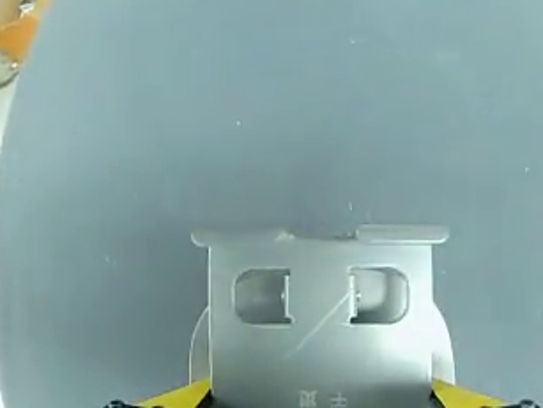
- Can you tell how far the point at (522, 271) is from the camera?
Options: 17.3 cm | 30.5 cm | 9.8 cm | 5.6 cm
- 17.3 cm
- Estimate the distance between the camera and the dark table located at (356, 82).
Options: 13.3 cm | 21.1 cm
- 21.1 cm
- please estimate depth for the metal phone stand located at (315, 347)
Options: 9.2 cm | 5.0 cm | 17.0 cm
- 9.2 cm
